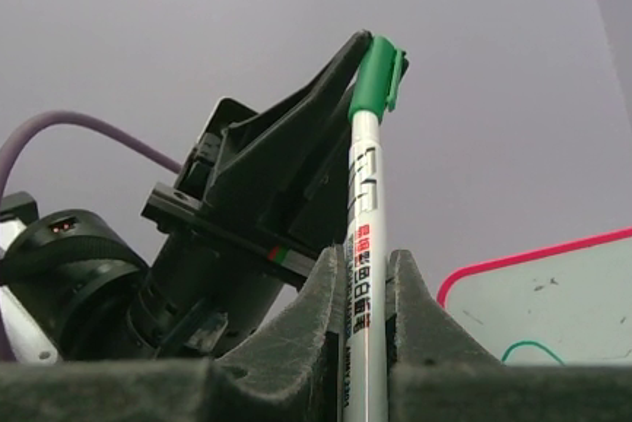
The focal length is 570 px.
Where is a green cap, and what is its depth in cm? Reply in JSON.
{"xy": [381, 67], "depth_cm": 19.6}
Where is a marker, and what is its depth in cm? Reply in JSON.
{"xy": [364, 390], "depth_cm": 10.2}
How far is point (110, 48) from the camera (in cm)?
69.4
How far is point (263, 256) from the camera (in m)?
0.219
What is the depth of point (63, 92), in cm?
68.2
